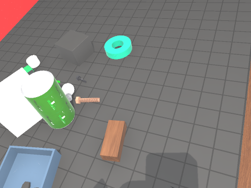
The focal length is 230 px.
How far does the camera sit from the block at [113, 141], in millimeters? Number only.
429
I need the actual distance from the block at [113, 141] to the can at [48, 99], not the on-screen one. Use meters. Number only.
0.143
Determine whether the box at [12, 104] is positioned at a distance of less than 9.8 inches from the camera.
no
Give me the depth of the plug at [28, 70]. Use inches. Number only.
24.3
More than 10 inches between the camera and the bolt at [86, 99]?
yes
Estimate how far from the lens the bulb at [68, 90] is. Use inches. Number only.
20.8
